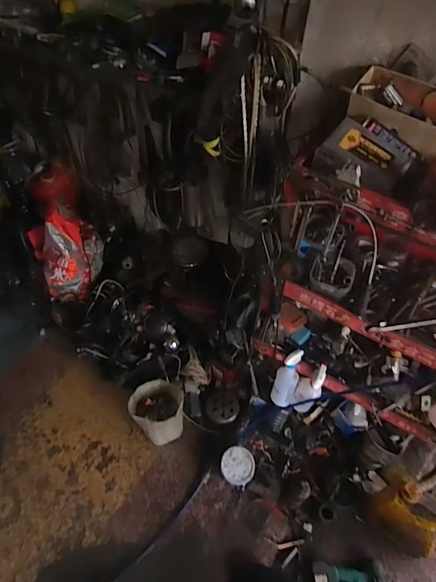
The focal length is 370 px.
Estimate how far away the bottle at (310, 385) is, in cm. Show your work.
Edges: (320, 365), (302, 413)
Physical span ≈ 17.6 cm
Apparent span = √((320 − 302)² + (413 − 365)²) = 51 px
Distance from the camera = focal length × physical span ÷ apparent span = 370 × 17.6 ÷ 51 = 127.7 cm
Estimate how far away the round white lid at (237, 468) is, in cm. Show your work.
Edges: (237, 445), (237, 487)
Physical span ≈ 14.9 cm
Apparent span = 487 − 445 = 42 px
Distance from the camera = focal length × physical span ÷ apparent span = 370 × 14.9 ÷ 42 = 131.3 cm
